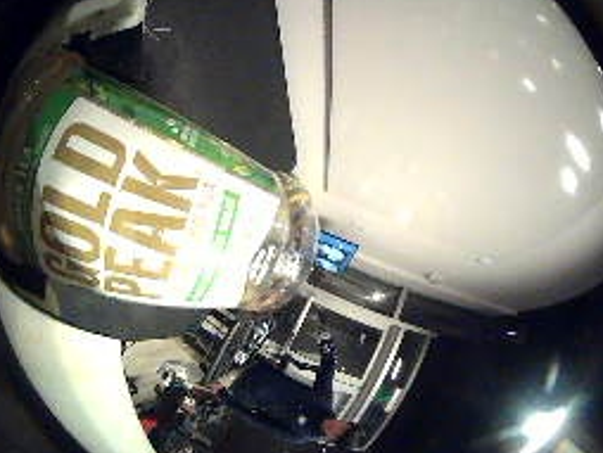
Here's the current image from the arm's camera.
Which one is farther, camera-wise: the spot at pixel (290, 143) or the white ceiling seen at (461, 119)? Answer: The spot at pixel (290, 143) is farther.
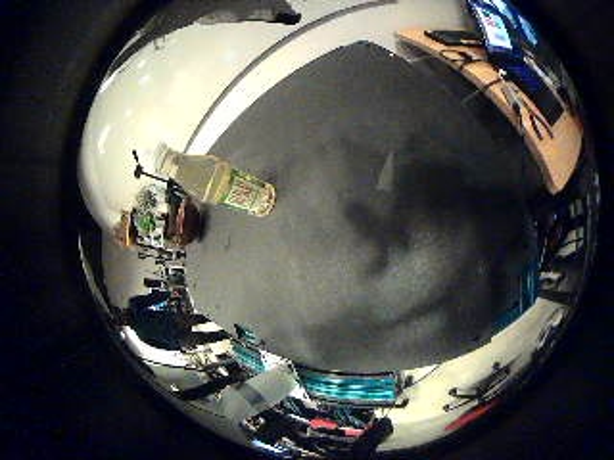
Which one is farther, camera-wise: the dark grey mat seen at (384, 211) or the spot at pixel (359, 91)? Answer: The spot at pixel (359, 91) is farther.
